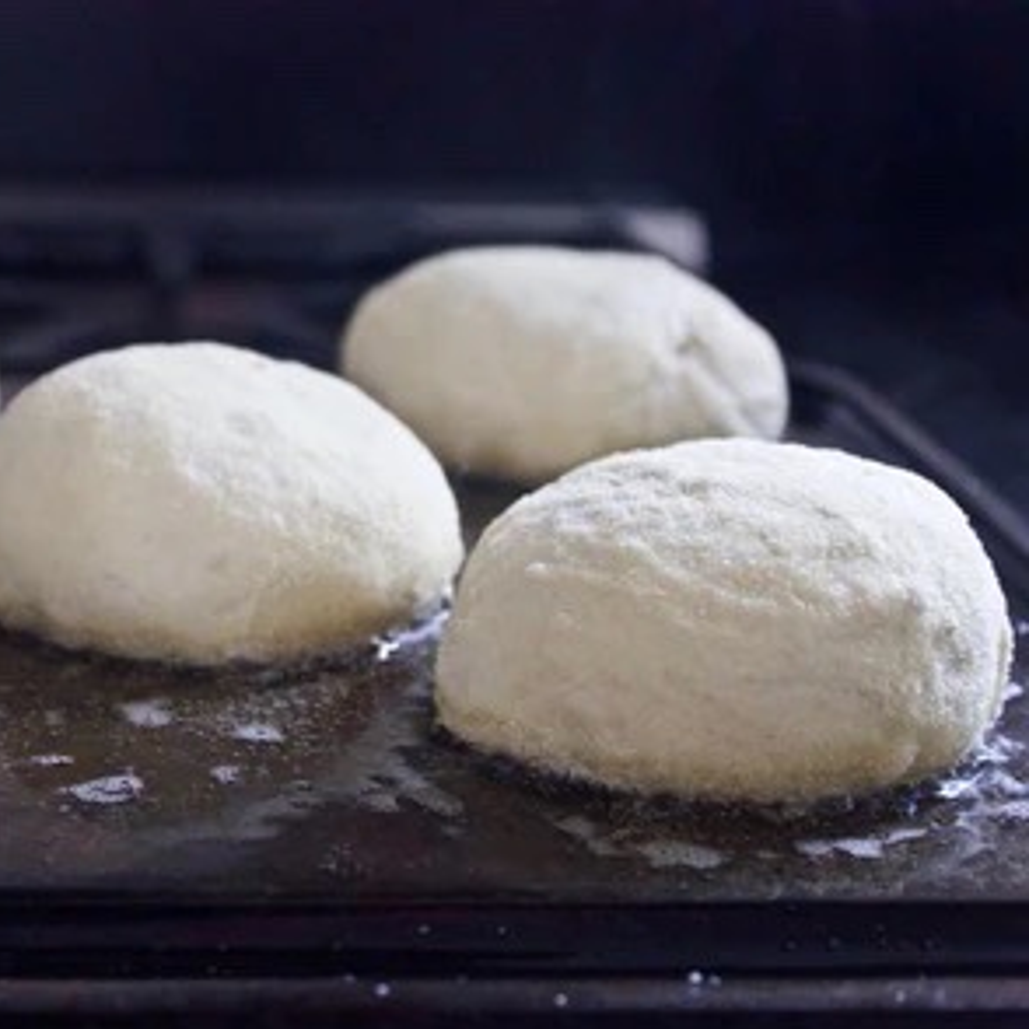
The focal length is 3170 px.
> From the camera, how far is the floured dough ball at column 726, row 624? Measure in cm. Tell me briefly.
Looks like 49.2 cm.
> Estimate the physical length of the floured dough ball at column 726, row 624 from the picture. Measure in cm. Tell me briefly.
8.8 cm, roughly.
